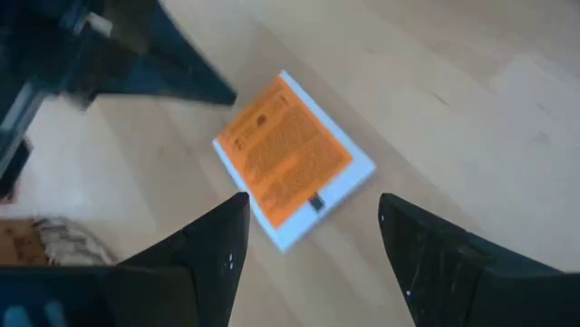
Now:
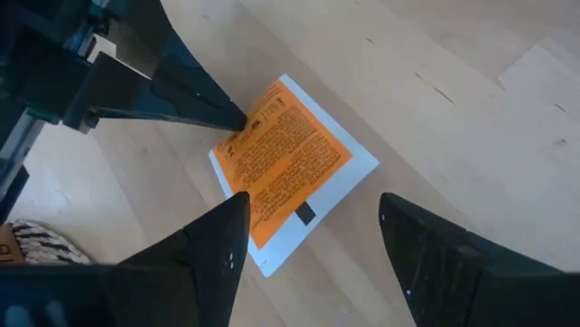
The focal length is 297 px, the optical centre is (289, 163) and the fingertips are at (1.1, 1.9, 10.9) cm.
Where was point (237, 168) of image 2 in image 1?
[246, 162]
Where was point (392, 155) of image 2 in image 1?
[393, 156]
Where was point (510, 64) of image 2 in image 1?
[498, 72]
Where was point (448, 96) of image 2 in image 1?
[443, 100]
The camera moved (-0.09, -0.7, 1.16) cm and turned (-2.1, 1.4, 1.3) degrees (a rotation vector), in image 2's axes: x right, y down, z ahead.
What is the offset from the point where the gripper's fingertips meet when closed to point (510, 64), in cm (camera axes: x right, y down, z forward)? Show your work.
In image 1: (498, 72)
Lens distortion: small
Without the rotation = (498, 72) rotated by (2.1, -1.4, -1.3) degrees = (488, 57)
Shift in x = 488 − 510 = -22 px
Pixels from centre = 488 − 289 = 199 px
Depth = (focal length × move right − pixels from centre × move ahead) ÷ shift = (297 × (-0.09) − 199 × 1.16) ÷ (-22) = (-26.73 − 230.84) ÷ (-22) = -257.57 ÷ (-22) = 11.7 cm
Right of the camera = (x − centre x) × depth ÷ focal length = (510 − 289) × 11.7 ÷ 297 = 8.7 cm
Down from the camera = (y − centre y) × depth ÷ focal length = (64 − 163) × 11.7 ÷ 297 = -3.9 cm
Offset = (right, down, depth) − fingertips = (8.7, -3.9, 11.7) − (1.1, 1.9, 10.9) = (7.6, -5.8, 0.8) cm
Between the fingers? no
